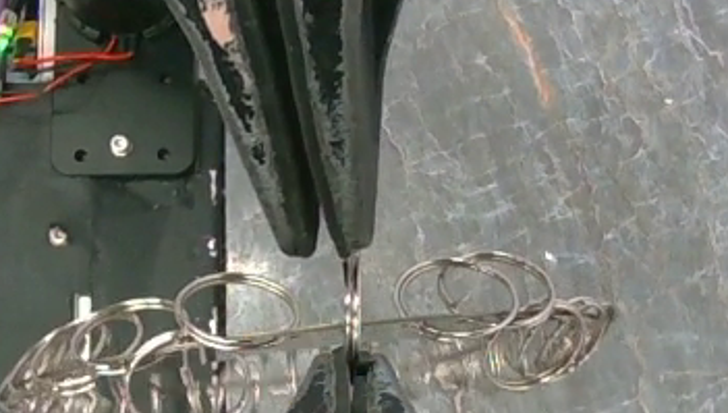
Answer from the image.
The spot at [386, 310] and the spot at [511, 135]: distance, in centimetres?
11.1 centimetres or so.
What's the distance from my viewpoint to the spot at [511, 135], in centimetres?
About 46.2 centimetres from the camera.
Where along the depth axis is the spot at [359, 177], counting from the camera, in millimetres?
It's roughly 123 millimetres from the lens.
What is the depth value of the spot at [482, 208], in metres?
The camera is 0.451 metres from the spot at [482, 208].
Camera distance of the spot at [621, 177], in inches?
Approximately 18.1 inches.
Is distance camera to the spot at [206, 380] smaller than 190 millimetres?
No
